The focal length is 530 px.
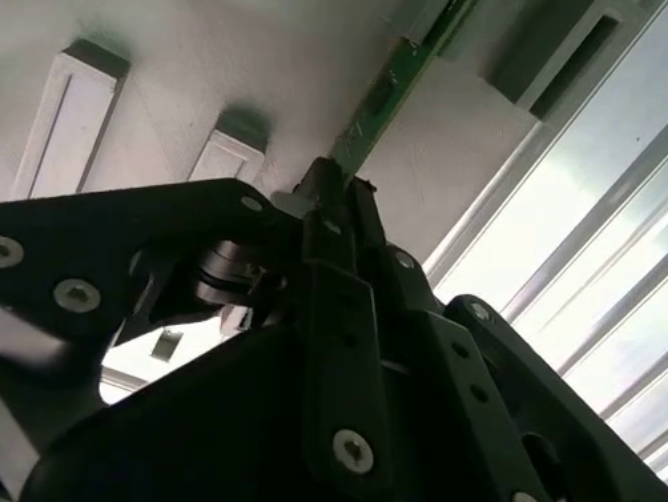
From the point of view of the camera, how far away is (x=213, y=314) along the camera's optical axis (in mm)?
112

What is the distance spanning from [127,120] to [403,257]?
0.096 metres

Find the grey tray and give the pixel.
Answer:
[206,12]

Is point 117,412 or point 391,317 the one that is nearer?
point 117,412

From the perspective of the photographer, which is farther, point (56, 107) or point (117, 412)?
point (56, 107)

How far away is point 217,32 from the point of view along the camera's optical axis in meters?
0.147

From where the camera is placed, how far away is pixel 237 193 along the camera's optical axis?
0.117 meters

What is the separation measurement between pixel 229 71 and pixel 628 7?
0.107 meters

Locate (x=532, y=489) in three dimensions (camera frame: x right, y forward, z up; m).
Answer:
(0.027, 0.074, -0.032)

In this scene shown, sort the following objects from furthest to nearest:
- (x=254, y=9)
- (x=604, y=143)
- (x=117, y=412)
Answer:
(x=604, y=143)
(x=254, y=9)
(x=117, y=412)

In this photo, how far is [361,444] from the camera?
6.8 centimetres

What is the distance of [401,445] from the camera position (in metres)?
0.082

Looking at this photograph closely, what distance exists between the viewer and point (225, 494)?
2.43 inches

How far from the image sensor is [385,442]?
71mm

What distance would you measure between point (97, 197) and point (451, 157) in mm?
119

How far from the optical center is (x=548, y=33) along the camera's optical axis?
0.142 metres

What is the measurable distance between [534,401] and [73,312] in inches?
3.42

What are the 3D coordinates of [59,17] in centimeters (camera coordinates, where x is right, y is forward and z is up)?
(-7.8, 14.1, 6.6)
